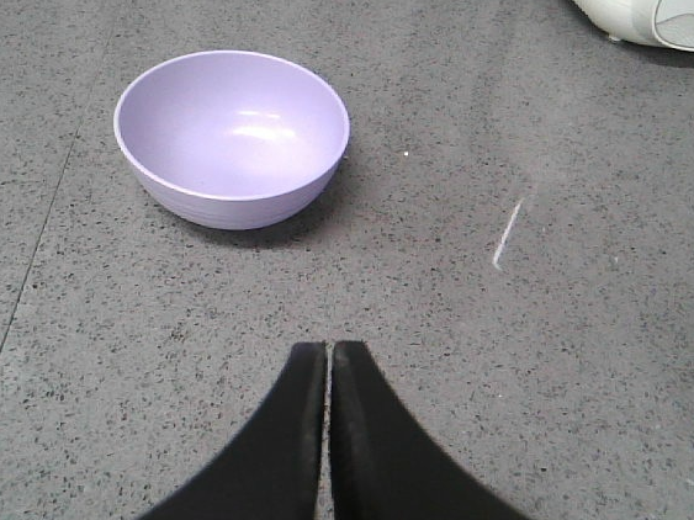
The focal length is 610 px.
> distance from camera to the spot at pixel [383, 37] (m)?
0.537 meters
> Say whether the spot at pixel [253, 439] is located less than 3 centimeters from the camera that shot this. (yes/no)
no
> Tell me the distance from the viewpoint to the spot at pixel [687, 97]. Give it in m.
0.531 meters
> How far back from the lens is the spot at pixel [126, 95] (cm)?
35.2 centimeters
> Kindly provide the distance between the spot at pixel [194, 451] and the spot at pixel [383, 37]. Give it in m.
0.394 meters
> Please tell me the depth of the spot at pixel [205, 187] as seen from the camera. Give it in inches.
15.1 inches
